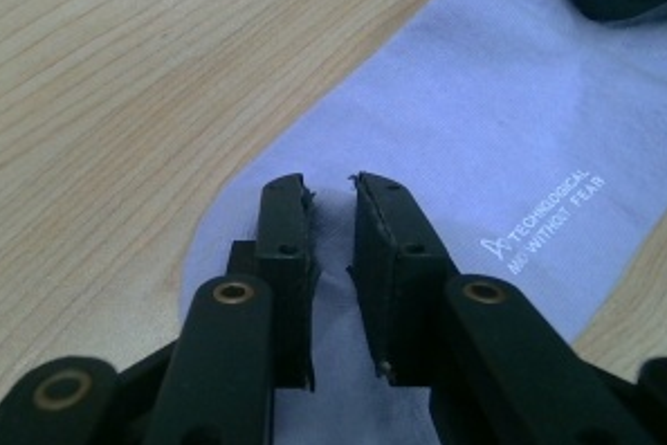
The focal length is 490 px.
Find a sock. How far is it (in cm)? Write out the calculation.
Location: (546, 117)
Edges: (356, 74), (591, 311)
Apparent size = √((591 − 356)² + (311 − 74)²) = 334 px
True size ≈ 8.0 cm
Distance = focal length × true size ÷ apparent size = 490 × 8.0 ÷ 334 = 11.7 cm
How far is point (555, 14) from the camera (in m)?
0.144
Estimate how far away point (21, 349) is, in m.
0.110
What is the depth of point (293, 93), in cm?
14.1
